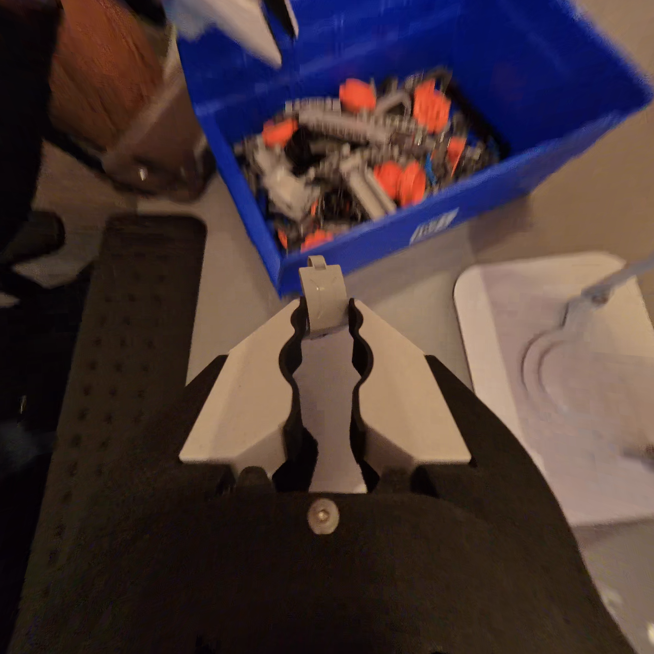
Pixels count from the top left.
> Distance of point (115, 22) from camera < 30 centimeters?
No.
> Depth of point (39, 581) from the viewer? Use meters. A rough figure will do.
0.21 meters.
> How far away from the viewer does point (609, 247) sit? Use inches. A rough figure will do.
11 inches.
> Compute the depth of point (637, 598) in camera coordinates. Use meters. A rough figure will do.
0.21 meters.
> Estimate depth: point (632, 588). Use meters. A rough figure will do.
0.21 meters.
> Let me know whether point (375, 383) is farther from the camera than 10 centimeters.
No.
